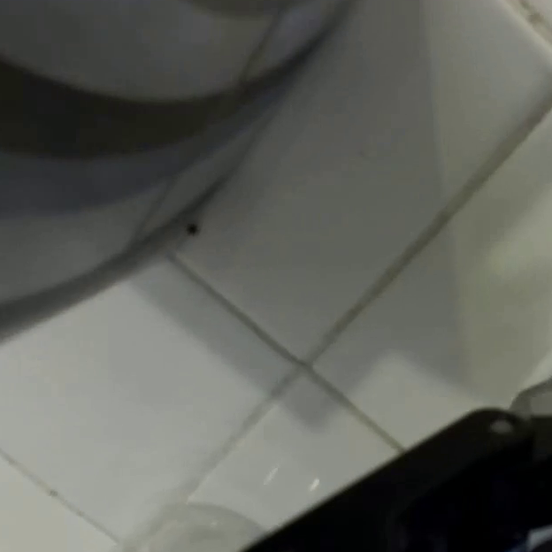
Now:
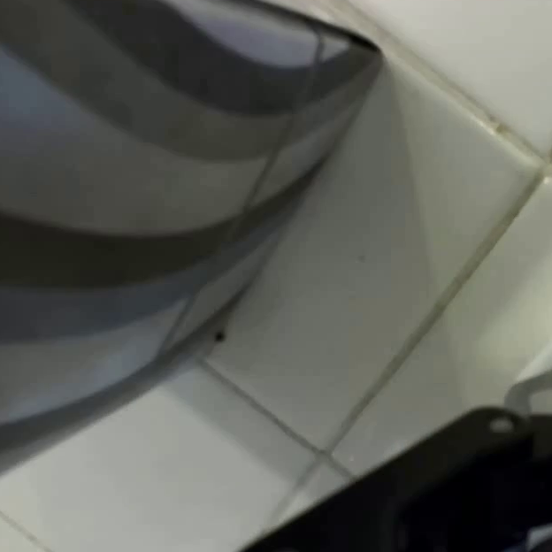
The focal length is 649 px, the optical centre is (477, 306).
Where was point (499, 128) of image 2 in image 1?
[531, 17]
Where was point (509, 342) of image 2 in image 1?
[515, 261]
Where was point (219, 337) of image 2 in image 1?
[192, 230]
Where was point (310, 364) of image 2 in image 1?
[294, 269]
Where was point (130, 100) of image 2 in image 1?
out of view
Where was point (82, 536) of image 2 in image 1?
[31, 435]
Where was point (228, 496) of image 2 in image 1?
[196, 403]
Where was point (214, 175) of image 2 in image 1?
[212, 34]
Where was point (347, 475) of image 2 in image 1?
[327, 388]
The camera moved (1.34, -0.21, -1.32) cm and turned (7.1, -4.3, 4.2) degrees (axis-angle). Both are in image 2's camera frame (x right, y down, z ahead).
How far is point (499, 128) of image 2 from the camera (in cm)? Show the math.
Same point in image 1: (531, 17)
Lens distortion: small
Without the rotation = (531, 17) rotated by (-7.1, 4.3, -4.2) degrees = (559, 102)
Parallax in x = 559 − 499 = 60 px
Pixels from centre = 559 − 477 = 82 px
Depth = (focal length × move right − pixels from centre × move ahead) / parallax = (649 × 1.34 − 82 × (-1.32)) / 60 = (869.66 − (-108.24)) / 60 = 977.9 / 60 = 16.3 cm
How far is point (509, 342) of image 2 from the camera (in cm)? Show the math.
Same point in image 1: (515, 261)
Lens distortion: small
Without the rotation = (515, 261) rotated by (-7.1, 4.3, -4.2) degrees = (564, 337)
Parallax in x = 564 − 509 = 55 px
Pixels from centre = 564 − 477 = 87 px
Depth = (focal length × move right − pixels from centre × move ahead) / parallax = (649 × 1.34 − 87 × (-1.32)) / 55 = (869.66 − (-114.84)) / 55 = 984.5 / 55 = 17.9 cm
